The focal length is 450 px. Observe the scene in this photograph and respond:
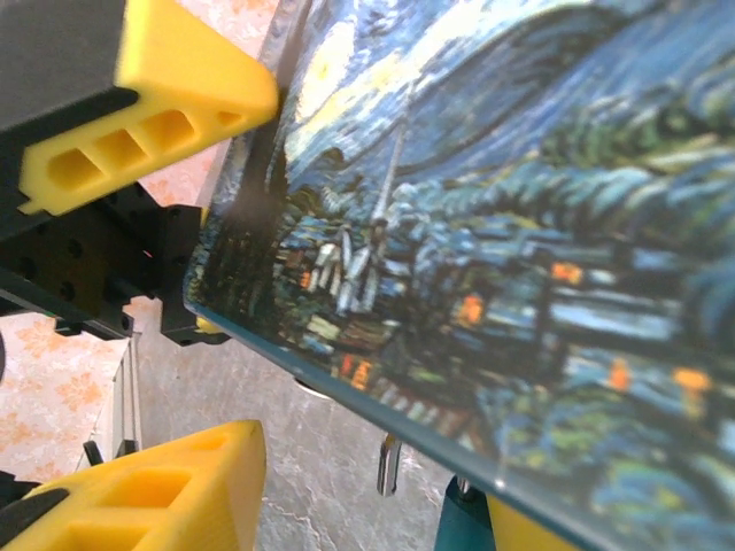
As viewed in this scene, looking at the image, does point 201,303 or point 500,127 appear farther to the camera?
point 201,303

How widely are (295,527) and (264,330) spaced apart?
139mm

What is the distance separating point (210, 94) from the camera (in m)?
0.102

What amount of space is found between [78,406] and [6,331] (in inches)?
5.48

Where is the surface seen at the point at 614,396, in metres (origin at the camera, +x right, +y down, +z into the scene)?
(0.017, 0.009, 0.031)

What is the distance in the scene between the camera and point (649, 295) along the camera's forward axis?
0.102 feet

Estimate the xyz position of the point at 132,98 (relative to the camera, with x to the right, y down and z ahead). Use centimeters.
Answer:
(-5.0, -3.6, 9.3)

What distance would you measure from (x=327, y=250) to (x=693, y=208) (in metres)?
0.050

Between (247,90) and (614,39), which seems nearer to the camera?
(614,39)

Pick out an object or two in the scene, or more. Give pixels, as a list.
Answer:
- padlock [462,530]

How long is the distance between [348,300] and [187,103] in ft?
0.223

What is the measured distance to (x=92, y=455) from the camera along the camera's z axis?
0.401 m

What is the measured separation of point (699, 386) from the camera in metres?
0.027

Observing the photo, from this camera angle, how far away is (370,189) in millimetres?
66

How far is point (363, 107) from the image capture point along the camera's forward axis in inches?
3.03

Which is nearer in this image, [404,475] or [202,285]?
[202,285]

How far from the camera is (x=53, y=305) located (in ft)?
0.446

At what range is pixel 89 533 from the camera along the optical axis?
0.059 m
